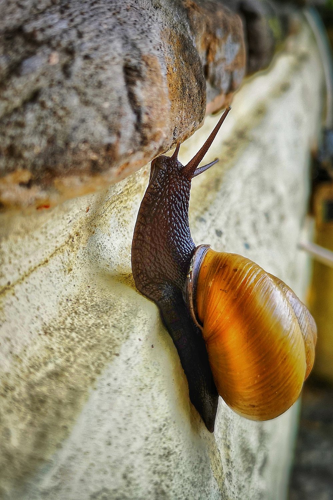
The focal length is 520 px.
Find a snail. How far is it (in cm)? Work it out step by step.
Location: (219, 304)
Edges: (151, 162), (279, 414)
Size in pixels = √((279 - 151)² + (414 - 162)²) = 283 px
Real size ≈ 3.5 cm
Depth = focal length · real size / size in pixels = 520 · 3.5 / 283 = 6.4 cm
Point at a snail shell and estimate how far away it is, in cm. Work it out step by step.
Location: (250, 332)
Edges: (205, 245), (284, 410)
Size in pixels = √((284 - 205)² + (410 - 245)²) = 183 px
Real size ≈ 2.1 cm
Depth = focal length · real size / size in pixels = 520 · 2.1 / 183 = 6.0 cm
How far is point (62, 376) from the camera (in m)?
0.065
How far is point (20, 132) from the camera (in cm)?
4.6
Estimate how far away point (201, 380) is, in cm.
6.8
